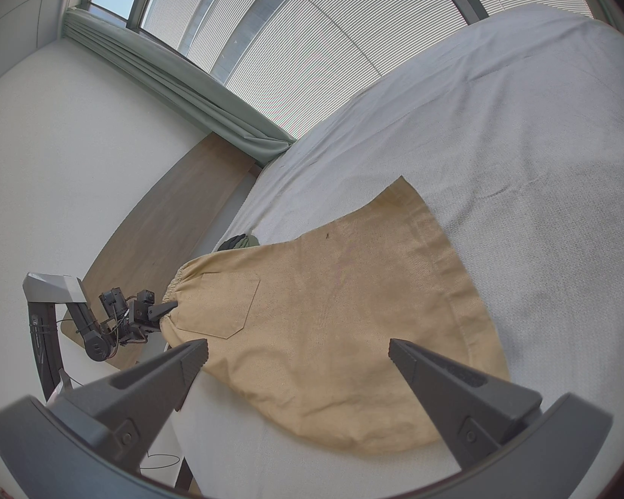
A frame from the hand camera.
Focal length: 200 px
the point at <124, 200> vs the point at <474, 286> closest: the point at <474, 286>
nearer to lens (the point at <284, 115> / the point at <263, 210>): the point at <263, 210>
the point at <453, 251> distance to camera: 154 mm
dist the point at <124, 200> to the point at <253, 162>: 888 mm
